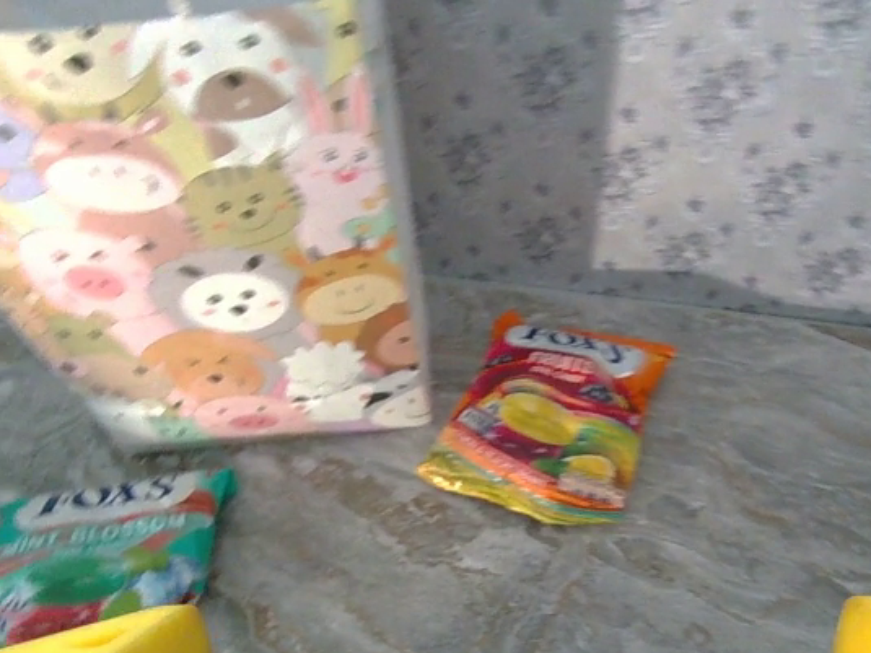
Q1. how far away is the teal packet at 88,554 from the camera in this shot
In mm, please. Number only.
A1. 346

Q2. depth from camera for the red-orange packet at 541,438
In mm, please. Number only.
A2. 397

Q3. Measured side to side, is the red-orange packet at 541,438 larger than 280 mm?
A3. no

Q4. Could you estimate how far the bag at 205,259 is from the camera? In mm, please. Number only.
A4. 302

